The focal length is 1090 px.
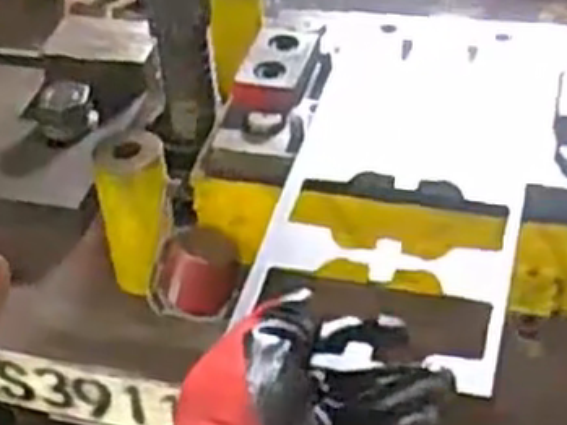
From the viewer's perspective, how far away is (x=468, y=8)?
1.56 meters

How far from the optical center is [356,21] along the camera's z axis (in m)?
0.71

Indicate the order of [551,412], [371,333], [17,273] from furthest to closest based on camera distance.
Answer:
[17,273]
[551,412]
[371,333]

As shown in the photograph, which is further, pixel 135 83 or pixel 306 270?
pixel 135 83

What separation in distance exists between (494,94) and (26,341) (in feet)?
1.01

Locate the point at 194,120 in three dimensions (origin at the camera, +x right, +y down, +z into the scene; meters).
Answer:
(-0.056, -0.057, 0.680)

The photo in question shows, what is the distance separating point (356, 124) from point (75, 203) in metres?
0.19

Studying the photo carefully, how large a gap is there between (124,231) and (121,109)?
167 millimetres

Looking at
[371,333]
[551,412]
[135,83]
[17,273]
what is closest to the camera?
[371,333]

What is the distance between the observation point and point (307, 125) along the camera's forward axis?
0.62 m

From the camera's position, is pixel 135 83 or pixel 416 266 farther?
pixel 135 83

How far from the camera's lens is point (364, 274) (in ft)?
1.76

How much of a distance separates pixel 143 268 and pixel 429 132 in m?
0.18

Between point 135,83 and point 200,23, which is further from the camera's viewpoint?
point 135,83

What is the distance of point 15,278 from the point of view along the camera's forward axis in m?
0.67

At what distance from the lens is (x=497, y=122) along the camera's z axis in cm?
62.3

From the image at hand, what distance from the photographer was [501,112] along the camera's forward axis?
0.63 metres

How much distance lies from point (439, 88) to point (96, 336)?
247 mm

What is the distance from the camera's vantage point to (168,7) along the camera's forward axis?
2.092 ft

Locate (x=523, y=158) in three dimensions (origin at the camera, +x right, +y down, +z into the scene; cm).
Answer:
(12.8, -2.9, 59.9)

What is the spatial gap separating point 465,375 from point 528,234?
14.3 cm

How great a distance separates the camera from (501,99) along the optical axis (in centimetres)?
63.6

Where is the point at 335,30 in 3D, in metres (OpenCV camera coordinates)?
(0.033, -0.116, 0.698)
